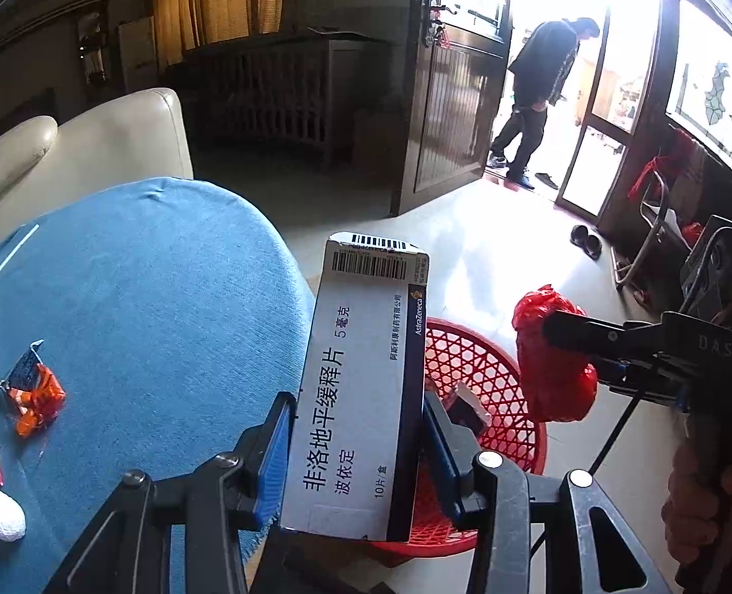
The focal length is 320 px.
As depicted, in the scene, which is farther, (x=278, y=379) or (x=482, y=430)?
(x=482, y=430)

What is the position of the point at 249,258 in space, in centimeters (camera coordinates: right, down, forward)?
(-12.5, -4.2, 32.5)

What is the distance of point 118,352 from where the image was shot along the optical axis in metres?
0.228

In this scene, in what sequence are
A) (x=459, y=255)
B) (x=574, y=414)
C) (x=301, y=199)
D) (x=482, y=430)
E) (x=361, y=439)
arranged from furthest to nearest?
1. (x=301, y=199)
2. (x=459, y=255)
3. (x=482, y=430)
4. (x=574, y=414)
5. (x=361, y=439)

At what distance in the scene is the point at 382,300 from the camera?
0.416ft

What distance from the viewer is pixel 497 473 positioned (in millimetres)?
69

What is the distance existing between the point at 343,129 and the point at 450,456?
2.005 m

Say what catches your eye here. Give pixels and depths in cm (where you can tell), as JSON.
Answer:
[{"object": "beige sofa", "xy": [111, 138], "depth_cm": 51.9}, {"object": "orange wrapper", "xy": [34, 392]}, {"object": "person", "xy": [541, 98]}, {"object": "red mesh basket", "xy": [489, 376]}, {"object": "blue-covered table", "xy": [147, 298], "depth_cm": 27.7}]

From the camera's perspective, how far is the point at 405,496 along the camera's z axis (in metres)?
0.089

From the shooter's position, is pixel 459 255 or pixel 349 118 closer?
pixel 459 255

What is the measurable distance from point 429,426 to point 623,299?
1.797m

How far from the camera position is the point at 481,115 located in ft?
5.174

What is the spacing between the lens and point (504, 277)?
1.288 meters

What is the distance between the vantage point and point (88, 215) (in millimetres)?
409

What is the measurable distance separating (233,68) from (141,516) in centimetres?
248.3

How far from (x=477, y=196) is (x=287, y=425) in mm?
1962

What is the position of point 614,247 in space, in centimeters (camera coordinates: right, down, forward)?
(163.3, -35.6, 160.0)

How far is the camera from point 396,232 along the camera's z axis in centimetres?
144.4
